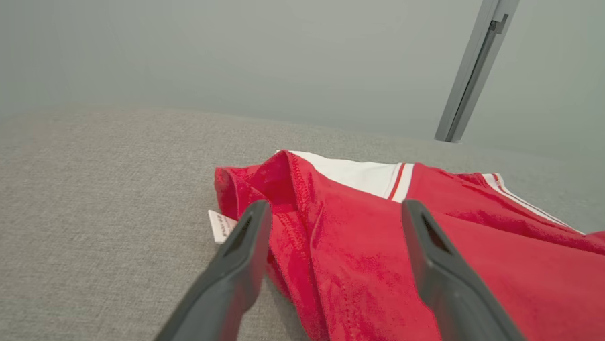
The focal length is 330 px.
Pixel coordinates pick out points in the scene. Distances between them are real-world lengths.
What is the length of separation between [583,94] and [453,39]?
32.0cm

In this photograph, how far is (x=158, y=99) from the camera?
685 millimetres

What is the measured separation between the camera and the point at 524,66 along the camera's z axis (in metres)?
0.611

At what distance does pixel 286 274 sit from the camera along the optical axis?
0.572ft

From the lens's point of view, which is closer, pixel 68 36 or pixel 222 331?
pixel 222 331

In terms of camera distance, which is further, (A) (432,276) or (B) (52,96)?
(B) (52,96)

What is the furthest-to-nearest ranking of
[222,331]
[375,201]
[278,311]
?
[375,201] → [278,311] → [222,331]

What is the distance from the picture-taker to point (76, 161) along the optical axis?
292 mm

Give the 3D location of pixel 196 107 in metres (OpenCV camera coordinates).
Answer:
(-0.208, -0.125, 0.692)

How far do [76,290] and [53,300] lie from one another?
0.41 inches

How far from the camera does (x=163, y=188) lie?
0.265 m

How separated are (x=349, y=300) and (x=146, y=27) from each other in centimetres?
63.1

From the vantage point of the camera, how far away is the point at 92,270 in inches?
7.78

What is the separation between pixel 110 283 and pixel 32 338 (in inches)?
1.59

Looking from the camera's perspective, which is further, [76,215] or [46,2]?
[46,2]

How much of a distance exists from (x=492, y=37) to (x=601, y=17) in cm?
20.5

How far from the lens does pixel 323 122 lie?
0.694 meters

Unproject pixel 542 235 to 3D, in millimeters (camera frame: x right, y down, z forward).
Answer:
(172, 46, 211)

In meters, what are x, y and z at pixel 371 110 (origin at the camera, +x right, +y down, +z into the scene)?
(0.144, -0.124, 0.674)

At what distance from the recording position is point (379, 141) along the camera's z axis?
383 millimetres

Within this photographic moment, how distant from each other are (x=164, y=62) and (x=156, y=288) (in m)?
0.557

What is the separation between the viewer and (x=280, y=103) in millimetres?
678

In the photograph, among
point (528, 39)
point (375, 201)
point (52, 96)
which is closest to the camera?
point (375, 201)
